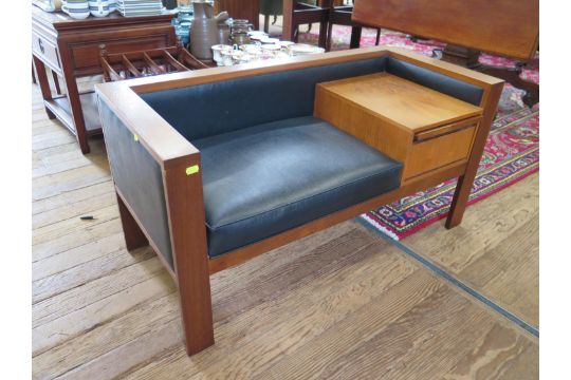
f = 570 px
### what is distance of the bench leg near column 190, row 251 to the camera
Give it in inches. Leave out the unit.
52.2

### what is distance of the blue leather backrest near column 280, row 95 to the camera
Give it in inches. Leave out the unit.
71.0

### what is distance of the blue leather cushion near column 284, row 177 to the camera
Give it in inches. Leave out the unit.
58.7

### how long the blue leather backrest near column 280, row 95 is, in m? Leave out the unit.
0.994

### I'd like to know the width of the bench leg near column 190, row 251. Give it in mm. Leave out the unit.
79

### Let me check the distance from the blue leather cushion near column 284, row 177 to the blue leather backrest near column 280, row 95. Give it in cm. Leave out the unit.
41.2

